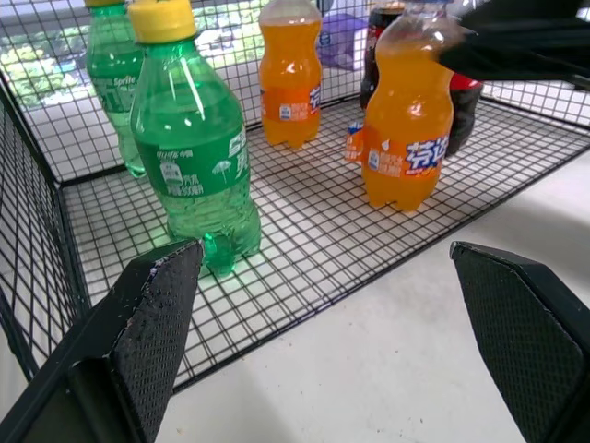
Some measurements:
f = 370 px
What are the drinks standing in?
They are standing in a black wire mesh basket.
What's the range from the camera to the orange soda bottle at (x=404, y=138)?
Roughly 25.8 centimeters from the viewpoint.
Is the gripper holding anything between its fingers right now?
No, nothing is held.
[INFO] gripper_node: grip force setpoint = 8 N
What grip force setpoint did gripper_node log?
The logged grip force setpoint is 8 N.
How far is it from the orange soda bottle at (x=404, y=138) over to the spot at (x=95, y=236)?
I'd say 26.7 centimeters.
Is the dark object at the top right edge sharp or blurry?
Blurry
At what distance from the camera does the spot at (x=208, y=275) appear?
About 26.4 centimeters.
